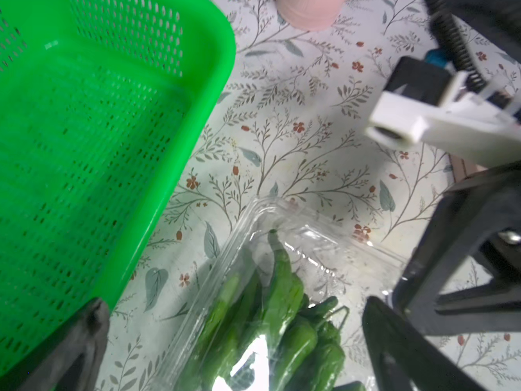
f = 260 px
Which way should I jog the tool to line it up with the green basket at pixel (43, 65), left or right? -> left
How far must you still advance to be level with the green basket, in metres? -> 0.255 m
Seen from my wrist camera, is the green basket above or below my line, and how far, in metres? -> up by 0.042 m
